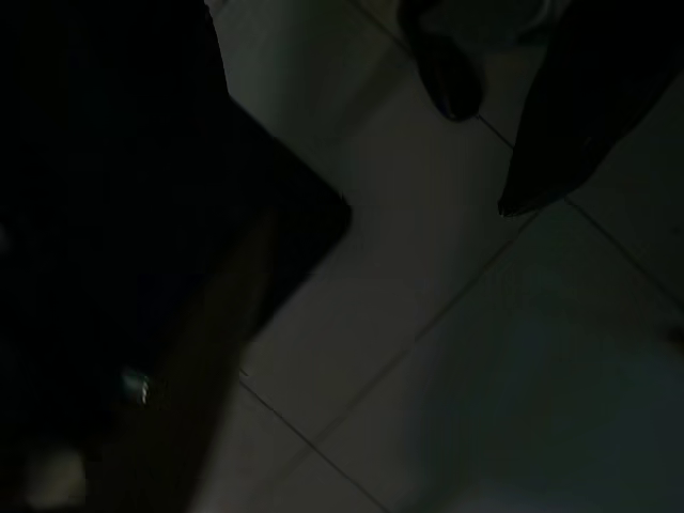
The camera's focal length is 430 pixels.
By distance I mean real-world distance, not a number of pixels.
| pixel (x=392, y=356) / pixel (x=316, y=435) distance | 7.1 inches |
| pixel (x=337, y=398) z-depth | 26.4 inches |
| distance between pixel (x=407, y=76) and pixel (x=407, y=336) | 14.9 inches |
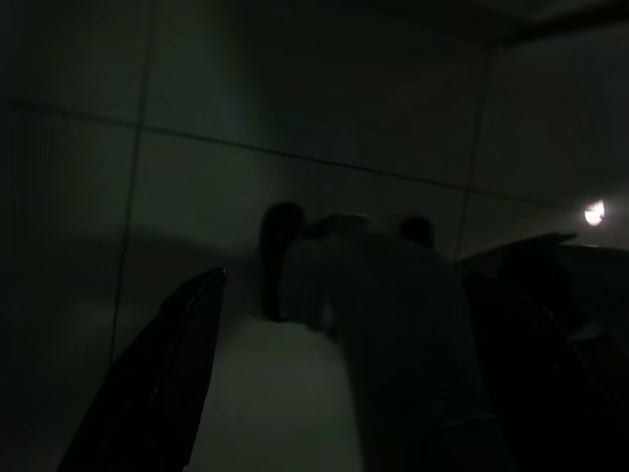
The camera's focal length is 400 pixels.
| pixel (x=129, y=60) / pixel (x=262, y=202) distance | 9.5 inches |
| pixel (x=129, y=60) z-depth | 18.9 inches |
| distance between pixel (x=129, y=296) and pixel (x=143, y=117) | 9.0 inches |
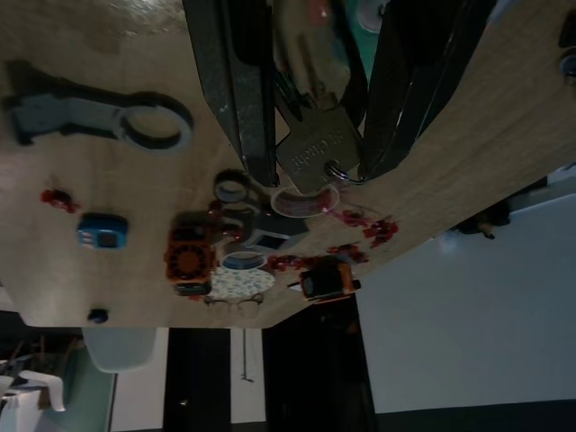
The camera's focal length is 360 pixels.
| pixel (x=545, y=170) / pixel (x=551, y=116) distance | 4.6 inches |
| pixel (x=213, y=94) z-depth | 2.8 inches |
| distance between pixel (x=345, y=249) and pixel (x=341, y=238) | 1.4 inches |
